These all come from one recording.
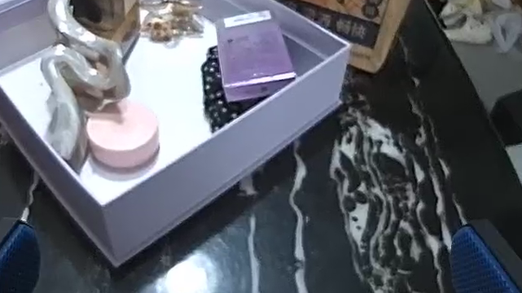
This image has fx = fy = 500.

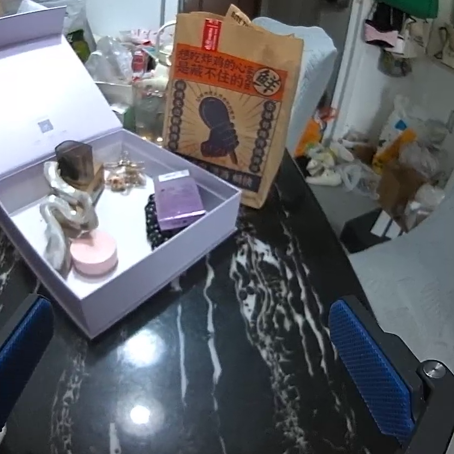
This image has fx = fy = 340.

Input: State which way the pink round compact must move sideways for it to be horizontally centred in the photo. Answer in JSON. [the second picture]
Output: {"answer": "right"}
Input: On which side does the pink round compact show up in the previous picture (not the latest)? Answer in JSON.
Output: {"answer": "left"}
